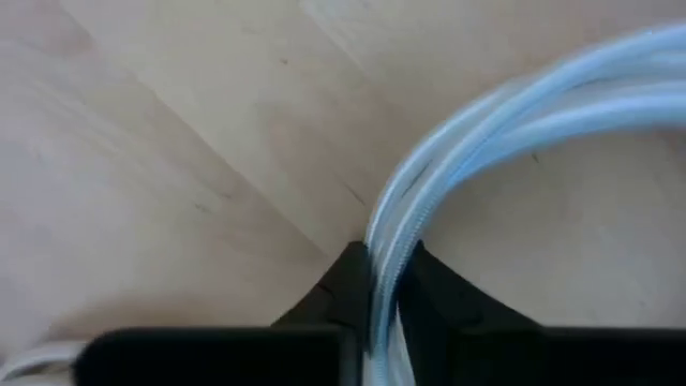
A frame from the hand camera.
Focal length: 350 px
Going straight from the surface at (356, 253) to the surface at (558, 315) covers 0.062m.
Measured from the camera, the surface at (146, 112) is 0.086m away.
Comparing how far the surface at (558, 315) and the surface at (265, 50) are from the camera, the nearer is the surface at (265, 50).
